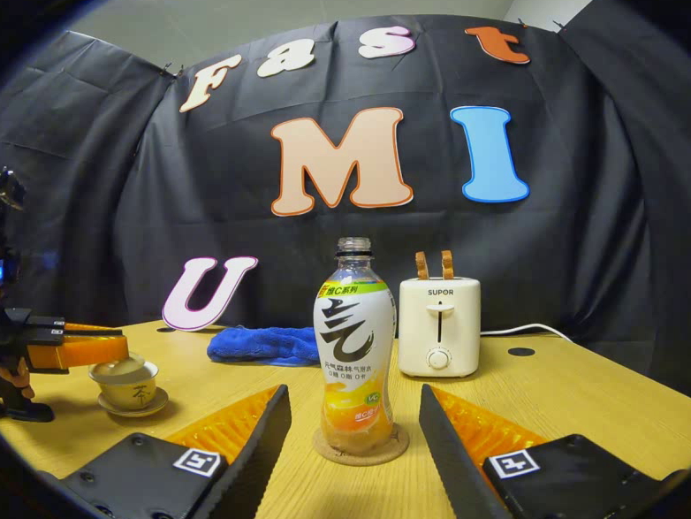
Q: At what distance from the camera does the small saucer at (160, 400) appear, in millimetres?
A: 234 mm, roughly.
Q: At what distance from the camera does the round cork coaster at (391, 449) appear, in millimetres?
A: 213 mm, roughly.
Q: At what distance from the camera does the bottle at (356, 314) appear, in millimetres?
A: 196 mm, roughly.
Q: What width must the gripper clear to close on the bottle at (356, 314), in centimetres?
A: It measures about 5.6 cm.
